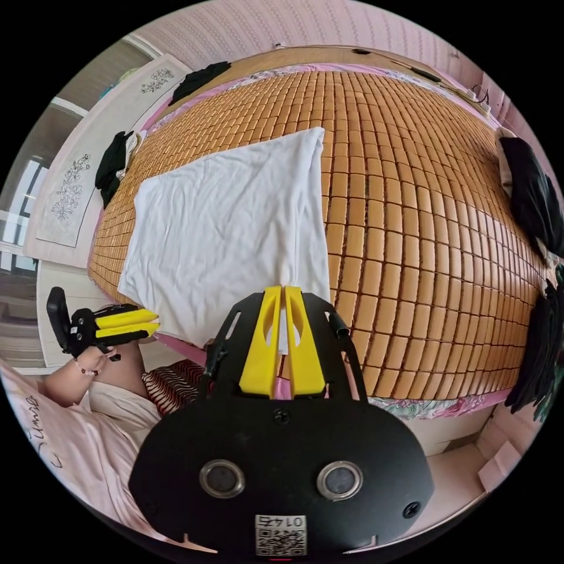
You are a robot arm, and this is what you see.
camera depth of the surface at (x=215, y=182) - 26.9 centimetres
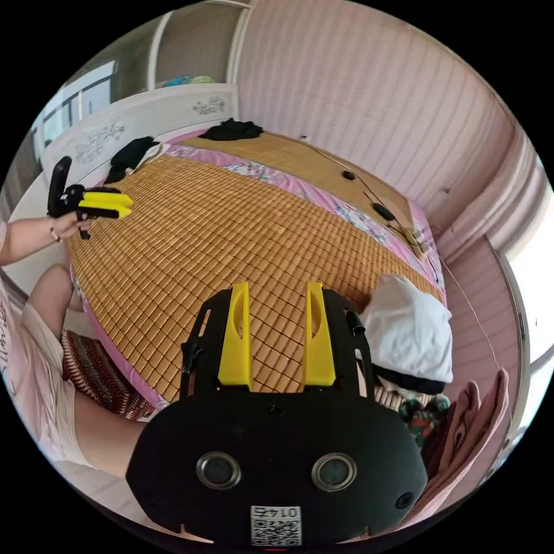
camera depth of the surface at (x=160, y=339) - 32.3 centimetres
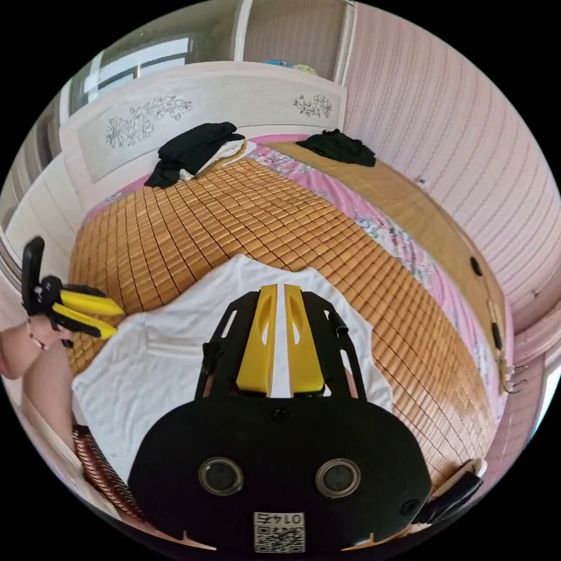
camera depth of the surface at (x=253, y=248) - 37.7 centimetres
